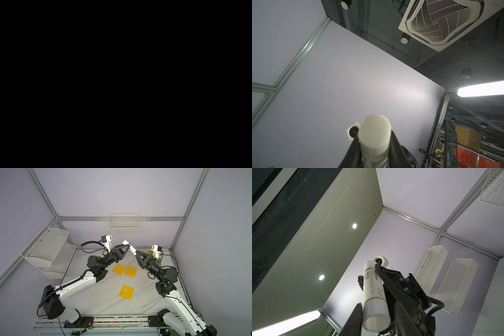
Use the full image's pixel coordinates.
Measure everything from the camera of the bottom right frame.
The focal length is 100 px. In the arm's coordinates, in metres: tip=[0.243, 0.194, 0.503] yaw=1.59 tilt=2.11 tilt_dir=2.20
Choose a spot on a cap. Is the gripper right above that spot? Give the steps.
Cap: at (375, 317)
Going straight down, the gripper lands at: (378, 308)
Error right in the image ~ -0.008 m
Error up in the image ~ -0.010 m
Image right, in the arm's axes = (cos(yaw), sin(yaw)) = (cos(1.59), sin(1.59)) = (-0.019, 1.000)
Image up, in the arm's axes = (-sin(yaw), cos(yaw)) = (-1.000, -0.019)
Move = error right * image right + error up * image up = -0.008 * (-0.019, 1.000) + (-0.010) * (-1.000, -0.019) = (0.010, -0.008) m
Target = tip + move = (0.243, 0.194) + (0.010, -0.008) = (0.253, 0.186) m
Distance to move = sqrt(0.010**2 + (-0.008)**2) = 0.013 m
Lined up (within 0.02 m)? 0.013 < 0.02, so yes
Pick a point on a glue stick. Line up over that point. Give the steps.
Glue stick: at (372, 287)
Going straight down, the gripper lands at: (378, 308)
Error right in the image ~ 0.011 m, after correcting for the viewing angle (in raw pixels, the point is left of the landing spot)
Error up in the image ~ 0.002 m
Image right, in the arm's axes = (cos(yaw), sin(yaw)) = (cos(1.59), sin(1.59)) = (-0.019, 1.000)
Image up, in the arm's axes = (-sin(yaw), cos(yaw)) = (-1.000, -0.019)
Move = error right * image right + error up * image up = 0.011 * (-0.019, 1.000) + 0.002 * (-1.000, -0.019) = (-0.002, 0.011) m
Target = tip + move = (0.243, 0.194) + (-0.002, 0.011) = (0.241, 0.205) m
Distance to move = sqrt((-0.002)**2 + 0.011**2) = 0.011 m
Already lined up (within 0.02 m)? 0.011 < 0.02, so yes
